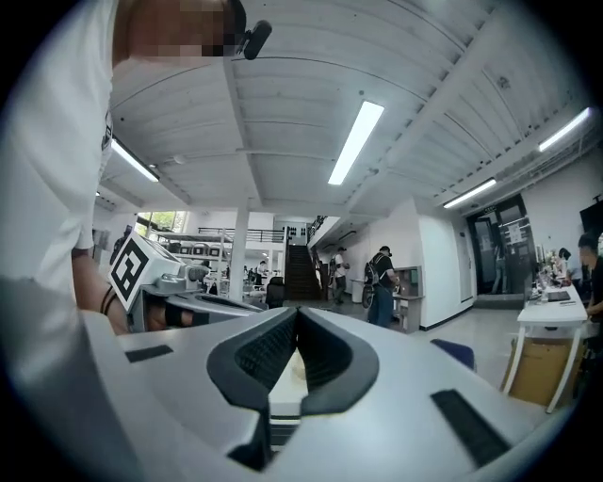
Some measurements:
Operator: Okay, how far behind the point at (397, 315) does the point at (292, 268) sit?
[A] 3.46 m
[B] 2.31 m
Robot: A
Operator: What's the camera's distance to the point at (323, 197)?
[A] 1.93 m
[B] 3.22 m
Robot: B
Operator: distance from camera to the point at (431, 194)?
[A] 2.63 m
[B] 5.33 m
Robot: A
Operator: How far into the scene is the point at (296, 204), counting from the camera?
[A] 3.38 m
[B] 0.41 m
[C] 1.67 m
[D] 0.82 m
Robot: A
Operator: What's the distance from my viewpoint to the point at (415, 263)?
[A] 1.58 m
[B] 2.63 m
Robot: B
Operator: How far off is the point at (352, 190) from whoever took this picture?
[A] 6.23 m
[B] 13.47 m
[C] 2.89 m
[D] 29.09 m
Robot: C
